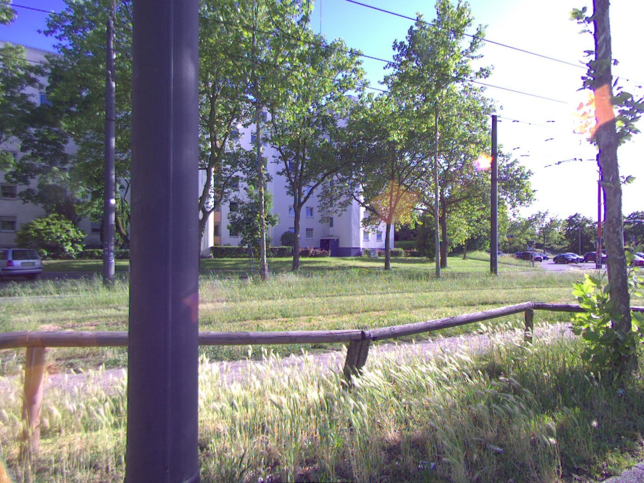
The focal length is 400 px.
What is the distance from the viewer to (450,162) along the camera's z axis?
30.8 meters

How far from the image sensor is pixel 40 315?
24.9 feet

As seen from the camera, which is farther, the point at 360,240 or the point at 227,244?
the point at 360,240

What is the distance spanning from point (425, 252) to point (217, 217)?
2569cm

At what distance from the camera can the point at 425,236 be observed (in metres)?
49.6

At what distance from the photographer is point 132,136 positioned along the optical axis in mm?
1806

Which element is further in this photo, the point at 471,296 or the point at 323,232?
the point at 323,232

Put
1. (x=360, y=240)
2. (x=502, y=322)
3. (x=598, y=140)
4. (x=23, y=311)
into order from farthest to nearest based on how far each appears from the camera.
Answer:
1. (x=360, y=240)
2. (x=23, y=311)
3. (x=502, y=322)
4. (x=598, y=140)

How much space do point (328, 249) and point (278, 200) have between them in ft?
29.0

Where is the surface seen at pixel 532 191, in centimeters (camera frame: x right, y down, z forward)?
(1771, -404, 3339)

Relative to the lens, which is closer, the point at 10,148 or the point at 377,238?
the point at 10,148

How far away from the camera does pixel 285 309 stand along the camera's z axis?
334 inches

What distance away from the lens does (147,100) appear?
1.81 metres

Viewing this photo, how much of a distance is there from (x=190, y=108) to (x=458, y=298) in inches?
385

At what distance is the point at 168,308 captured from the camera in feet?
25.4

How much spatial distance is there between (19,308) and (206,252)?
32739 mm

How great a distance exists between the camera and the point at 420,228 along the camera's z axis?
162 feet

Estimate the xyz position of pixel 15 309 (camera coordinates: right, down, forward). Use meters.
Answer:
(-6.57, 1.40, 8.48)

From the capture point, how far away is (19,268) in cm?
1757

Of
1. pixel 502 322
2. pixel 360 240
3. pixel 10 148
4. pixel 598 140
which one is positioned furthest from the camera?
pixel 360 240

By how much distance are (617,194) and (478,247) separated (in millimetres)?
67415

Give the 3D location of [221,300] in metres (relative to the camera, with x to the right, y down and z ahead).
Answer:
(-2.52, 1.42, 9.98)

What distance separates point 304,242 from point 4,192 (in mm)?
31995
